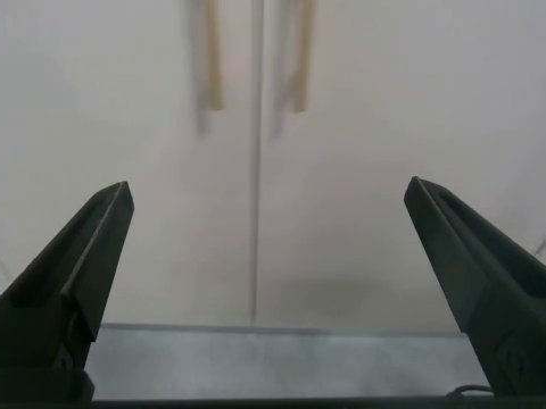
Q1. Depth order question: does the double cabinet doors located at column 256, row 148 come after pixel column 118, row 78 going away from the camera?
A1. Yes.

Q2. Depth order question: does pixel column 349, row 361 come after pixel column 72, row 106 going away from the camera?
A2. Yes.

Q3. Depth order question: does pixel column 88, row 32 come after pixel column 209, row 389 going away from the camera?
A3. No.

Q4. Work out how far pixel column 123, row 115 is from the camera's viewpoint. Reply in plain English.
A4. Along the camera's viewing axis, pixel column 123, row 115 is 396 mm out.

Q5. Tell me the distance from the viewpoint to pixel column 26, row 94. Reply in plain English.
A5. The range from the camera to pixel column 26, row 94 is 374 mm.

